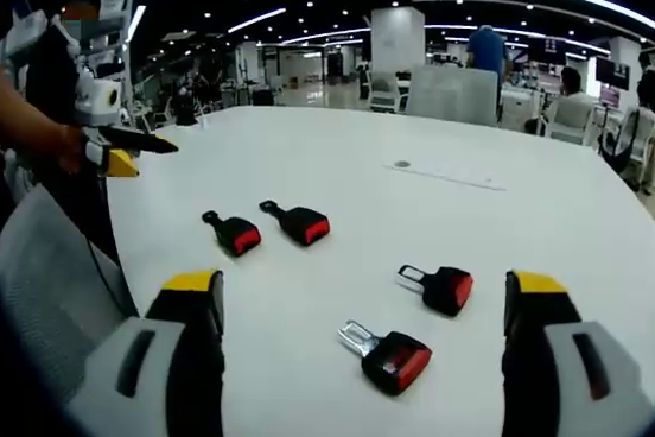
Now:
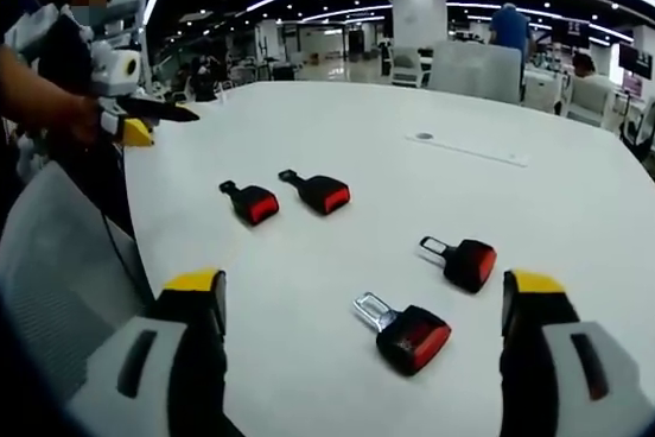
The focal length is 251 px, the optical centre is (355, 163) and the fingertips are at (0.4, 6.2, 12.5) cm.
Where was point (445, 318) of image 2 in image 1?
[425, 342]
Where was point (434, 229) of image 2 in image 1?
[413, 257]
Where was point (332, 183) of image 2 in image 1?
[312, 214]
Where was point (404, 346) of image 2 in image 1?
[388, 368]
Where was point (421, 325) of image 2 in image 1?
[403, 349]
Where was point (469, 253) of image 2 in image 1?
[446, 280]
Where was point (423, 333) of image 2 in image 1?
[405, 356]
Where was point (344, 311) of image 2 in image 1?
[329, 339]
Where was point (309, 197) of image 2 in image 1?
[290, 228]
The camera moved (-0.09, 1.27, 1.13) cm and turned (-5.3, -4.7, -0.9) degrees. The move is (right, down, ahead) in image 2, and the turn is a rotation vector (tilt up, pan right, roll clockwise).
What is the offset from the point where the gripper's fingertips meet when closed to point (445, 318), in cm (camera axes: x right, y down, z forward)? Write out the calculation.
In image 1: (425, 342)
Lens distortion: too large to triangulate
Estimated depth ~ 18.8 cm
Right of the camera ~ 8.3 cm
Down from the camera ~ 14.2 cm
From the fingertips = (right, down, depth) - fingertips = (8.3, 14.2, 18.8) - (0.4, 6.2, 12.5) = (7.9, 8.0, 6.3) cm
Between the fingers? no
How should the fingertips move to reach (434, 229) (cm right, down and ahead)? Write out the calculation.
In image 1: (413, 257)
Lens distortion: small
With the camera's turn undone = (413, 257) rotated by (5.3, 4.7, 0.9) degrees = (432, 234)
Disparity in y = 234 - 229 = 5 px, too small to triangulate
Estimated depth ~ 30.1 cm
Right of the camera ~ 10.1 cm
Down from the camera ~ 8.4 cm
From the fingertips = (right, down, depth) - fingertips = (10.1, 8.4, 30.1) - (0.4, 6.2, 12.5) = (9.7, 2.2, 17.6) cm
Between the fingers? no
